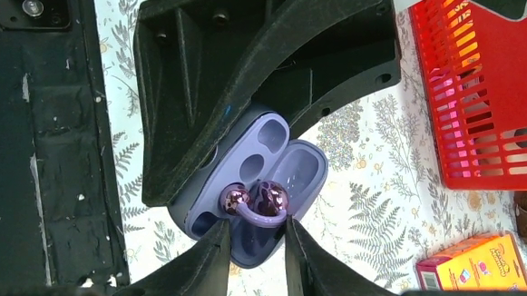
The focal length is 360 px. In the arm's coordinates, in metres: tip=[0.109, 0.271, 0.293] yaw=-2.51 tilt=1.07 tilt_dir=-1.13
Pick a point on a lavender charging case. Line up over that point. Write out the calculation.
Lavender charging case: pixel (257, 152)
Going straight down, the gripper lands at: (257, 226)
Gap right in the image ≈ -0.002 m
Gap up in the image ≈ 0.029 m
Image right, in the arm's axes = (cos(yaw), sin(yaw)) = (cos(-2.51), sin(-2.51)) = (-0.807, -0.590)
Image up, in the arm's axes = (-sin(yaw), cos(yaw)) = (0.590, -0.807)
Move = gap right * image right + gap up * image up = -0.002 * (-0.807, -0.590) + 0.029 * (0.590, -0.807) = (0.019, -0.022) m
Target = tip + move = (0.109, 0.271) + (0.019, -0.022) = (0.128, 0.249) m
Distance to move = sqrt(0.019^2 + (-0.022)^2) = 0.029 m
Lined up before moving (within 0.02 m)? 0.029 >= 0.02, so no
